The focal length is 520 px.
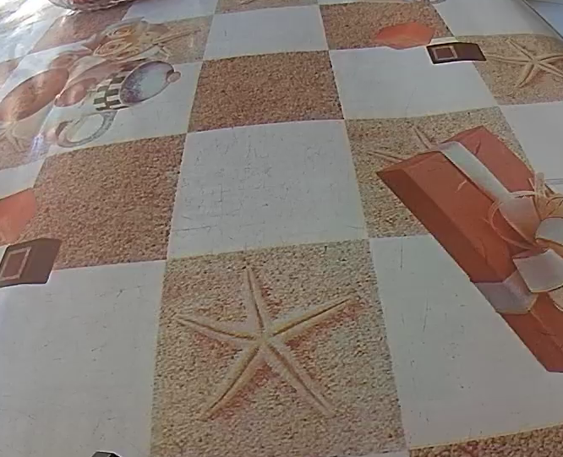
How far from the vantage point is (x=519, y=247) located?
0.477 feet

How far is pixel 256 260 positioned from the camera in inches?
6.05

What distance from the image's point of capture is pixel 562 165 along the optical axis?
0.169 metres

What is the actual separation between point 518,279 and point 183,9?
26.8cm

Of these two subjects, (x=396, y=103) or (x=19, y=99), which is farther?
(x=19, y=99)

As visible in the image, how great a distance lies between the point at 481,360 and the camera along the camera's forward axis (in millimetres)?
122

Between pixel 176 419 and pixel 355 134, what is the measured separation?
0.399 feet

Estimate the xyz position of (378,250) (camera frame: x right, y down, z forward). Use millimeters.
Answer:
(28, 6, 151)

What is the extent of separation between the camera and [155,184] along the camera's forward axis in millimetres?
185

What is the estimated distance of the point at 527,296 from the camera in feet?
0.436

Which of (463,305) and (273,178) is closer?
(463,305)

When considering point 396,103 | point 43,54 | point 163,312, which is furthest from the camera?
point 43,54

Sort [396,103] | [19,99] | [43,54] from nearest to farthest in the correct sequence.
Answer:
[396,103] < [19,99] < [43,54]

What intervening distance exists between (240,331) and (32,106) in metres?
0.186

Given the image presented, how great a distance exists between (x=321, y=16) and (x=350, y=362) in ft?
0.711

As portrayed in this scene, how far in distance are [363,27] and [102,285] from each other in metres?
0.191

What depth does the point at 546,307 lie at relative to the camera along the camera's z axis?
129mm

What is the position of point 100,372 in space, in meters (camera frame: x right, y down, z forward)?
(-0.050, 0.037, 0.132)

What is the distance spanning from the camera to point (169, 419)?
0.396 ft

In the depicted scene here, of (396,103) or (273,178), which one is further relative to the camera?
(396,103)

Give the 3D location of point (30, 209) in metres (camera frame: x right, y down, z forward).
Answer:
(-0.097, -0.010, 0.185)

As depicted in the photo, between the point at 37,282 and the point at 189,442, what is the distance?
0.079 m

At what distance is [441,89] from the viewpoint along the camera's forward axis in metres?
0.211
